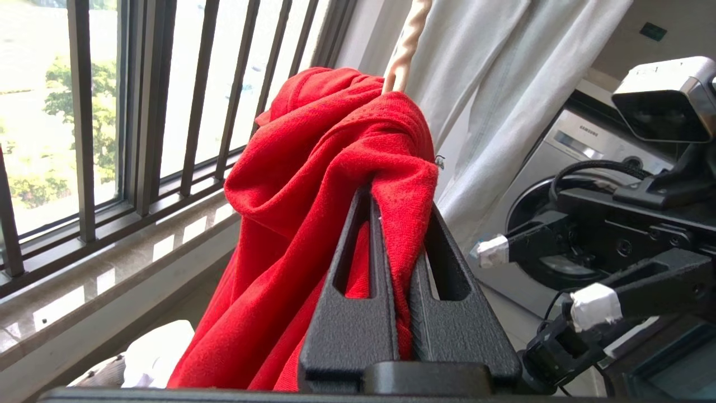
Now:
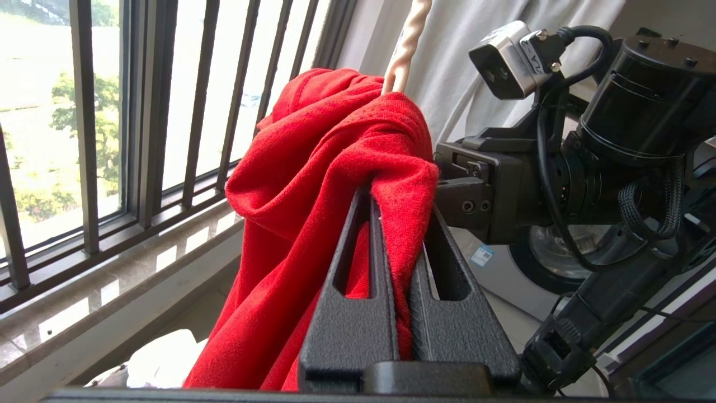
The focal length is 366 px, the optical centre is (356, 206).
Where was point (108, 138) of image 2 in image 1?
[103, 124]
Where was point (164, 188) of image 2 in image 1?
[162, 176]
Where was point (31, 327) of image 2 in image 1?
[25, 315]
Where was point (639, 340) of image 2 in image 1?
[634, 335]
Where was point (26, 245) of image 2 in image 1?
[19, 231]
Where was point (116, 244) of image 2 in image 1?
[112, 233]
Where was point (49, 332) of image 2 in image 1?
[44, 321]
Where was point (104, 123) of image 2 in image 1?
[98, 110]
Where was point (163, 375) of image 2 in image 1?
[161, 366]
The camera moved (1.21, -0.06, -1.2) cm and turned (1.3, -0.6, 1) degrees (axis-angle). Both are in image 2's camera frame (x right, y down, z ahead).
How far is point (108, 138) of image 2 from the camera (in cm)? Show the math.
Same point in image 1: (103, 124)
Lens distortion: small
Without the rotation = (103, 124) rotated by (-1.3, 0.6, -1) degrees = (108, 138)
Shift in x = 108 - 108 = 0 px, too small to triangulate
Depth by eye ≈ 78.2 cm
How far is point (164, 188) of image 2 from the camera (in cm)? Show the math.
Same point in image 1: (162, 176)
Lens distortion: small
Without the rotation = (162, 176) rotated by (-1.3, 0.6, -1) degrees = (167, 188)
Shift in x = 167 - 164 = 3 px, too small to triangulate
Depth by eye ≈ 92.6 cm
